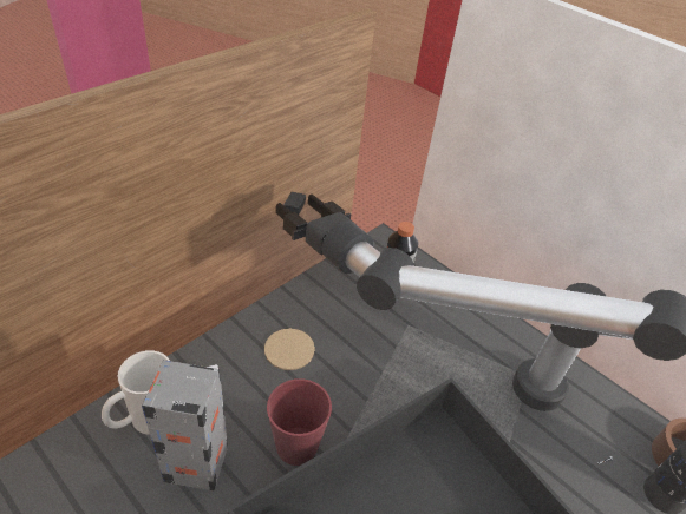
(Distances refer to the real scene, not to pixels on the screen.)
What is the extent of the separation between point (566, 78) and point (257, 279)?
0.71 m

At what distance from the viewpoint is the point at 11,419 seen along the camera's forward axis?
3.062ft

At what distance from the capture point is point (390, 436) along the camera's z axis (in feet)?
2.88

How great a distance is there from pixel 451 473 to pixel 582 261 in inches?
19.83

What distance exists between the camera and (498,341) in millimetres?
1044

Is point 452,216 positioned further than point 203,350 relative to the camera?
Yes

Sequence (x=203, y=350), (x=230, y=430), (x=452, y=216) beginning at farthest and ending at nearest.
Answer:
(x=452, y=216) → (x=203, y=350) → (x=230, y=430)

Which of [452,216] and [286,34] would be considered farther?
[452,216]

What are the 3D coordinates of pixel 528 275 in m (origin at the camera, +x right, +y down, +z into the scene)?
(0.398, 0.039, 1.211)

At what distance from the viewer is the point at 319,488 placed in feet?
2.68

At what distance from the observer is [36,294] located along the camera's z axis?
833mm

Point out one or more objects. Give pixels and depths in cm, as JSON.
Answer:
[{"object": "coaster", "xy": [289, 349], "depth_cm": 98.7}, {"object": "cup", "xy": [298, 416], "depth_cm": 86.6}, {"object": "box", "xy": [187, 423], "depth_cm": 68.5}]

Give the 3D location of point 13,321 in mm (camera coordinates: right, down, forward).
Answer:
(-475, 93, 832)

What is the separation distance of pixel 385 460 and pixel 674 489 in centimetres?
41.1

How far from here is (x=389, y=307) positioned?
33.42 inches

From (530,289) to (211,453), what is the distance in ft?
1.61

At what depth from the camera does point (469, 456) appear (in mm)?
871

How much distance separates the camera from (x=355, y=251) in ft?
2.90
